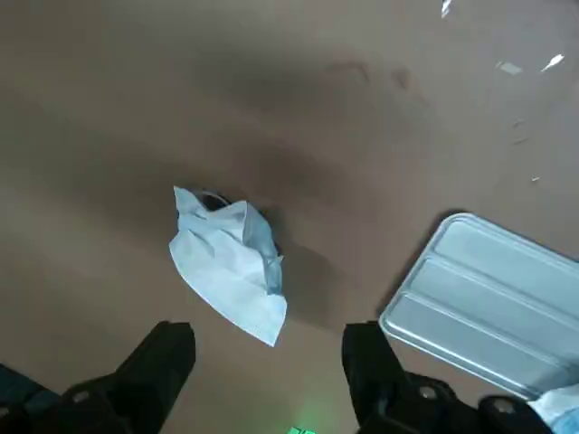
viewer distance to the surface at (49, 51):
34.7 cm
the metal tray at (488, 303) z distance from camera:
32.4 cm
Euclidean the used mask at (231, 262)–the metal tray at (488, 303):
24.5 cm
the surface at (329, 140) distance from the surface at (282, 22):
10.2 cm
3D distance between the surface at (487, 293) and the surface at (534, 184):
10.6 cm
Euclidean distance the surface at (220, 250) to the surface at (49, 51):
26.4 cm
